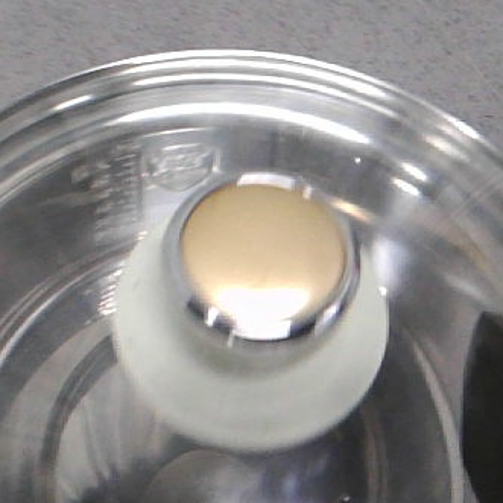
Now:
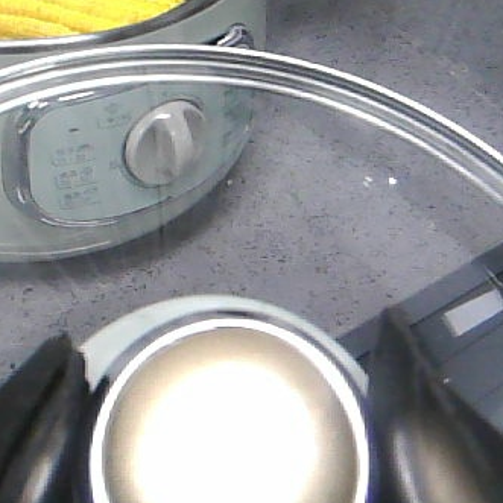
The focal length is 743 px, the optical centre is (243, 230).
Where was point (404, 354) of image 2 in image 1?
on the gripper
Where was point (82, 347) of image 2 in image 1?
moved
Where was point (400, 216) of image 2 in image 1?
out of view
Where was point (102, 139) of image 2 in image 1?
out of view
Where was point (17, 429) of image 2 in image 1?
on the gripper
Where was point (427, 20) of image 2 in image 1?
out of view
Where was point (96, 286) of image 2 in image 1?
out of view
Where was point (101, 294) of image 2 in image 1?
out of view
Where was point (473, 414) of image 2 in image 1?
on the gripper
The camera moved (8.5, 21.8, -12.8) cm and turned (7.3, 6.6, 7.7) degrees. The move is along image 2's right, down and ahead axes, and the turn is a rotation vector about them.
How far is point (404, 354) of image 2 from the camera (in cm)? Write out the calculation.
Match in image 1: it moves with the camera, so can't triangulate
Depth by eye ≈ 11.1 cm
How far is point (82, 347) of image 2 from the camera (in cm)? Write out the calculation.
Match in image 1: it moved, so can't triangulate
Depth by eye ≈ 12.1 cm
